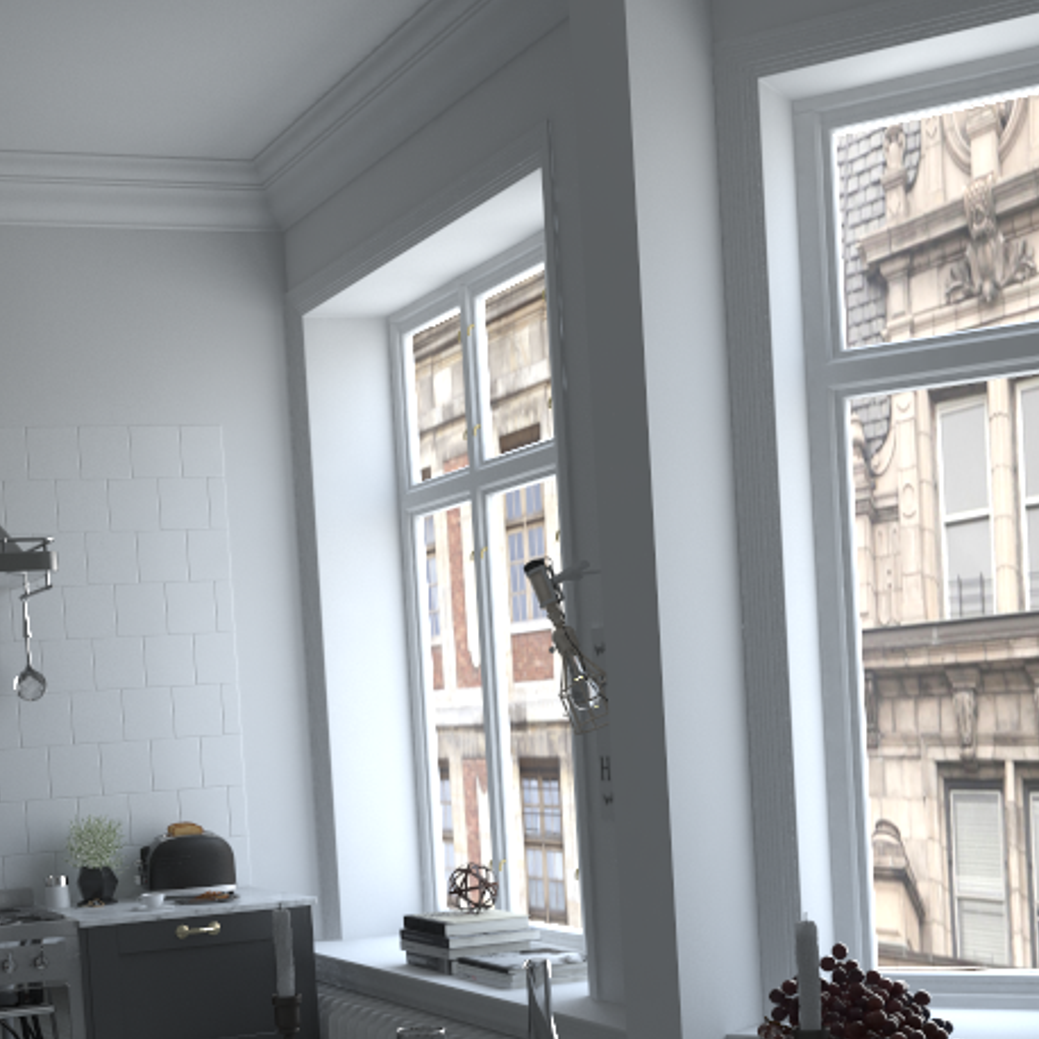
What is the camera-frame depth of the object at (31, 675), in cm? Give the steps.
Opposite edges: (27, 587), (27, 702)
Actual size across the line of sight ≈ 35.4 cm
Apparent size = 702 - 587 = 115 px
Focal length ≈ 2010 px
Distance from the camera = focal length * actual size / apparent size = 2010 * 35.4 / 115 = 618.7 cm
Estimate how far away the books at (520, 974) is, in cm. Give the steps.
Opposite edges: (456, 973), (585, 976)
Actual size across the line of sight ≈ 34.7 cm
Apparent size = sqrt((585 - 456)^2 + (976 - 973)^2) = 129 px
Distance from the camera = focal length * actual size / apparent size = 2010 * 34.7 / 129 = 540.7 cm
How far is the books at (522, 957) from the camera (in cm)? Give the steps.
Opposite edges: (457, 964), (583, 964)
Actual size across the line of sight ≈ 33.7 cm
Apparent size = 583 - 457 = 126 px
Distance from the camera = focal length * actual size / apparent size = 2010 * 33.7 / 126 = 537.6 cm
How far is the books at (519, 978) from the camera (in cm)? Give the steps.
Opposite edges: (458, 978), (586, 977)
Actual size across the line of sight ≈ 34.2 cm
Apparent size = sqrt((586 - 458)^2 + (978 - 977)^2) = 128 px
Distance from the camera = focal length * actual size / apparent size = 2010 * 34.2 / 128 = 537.0 cm
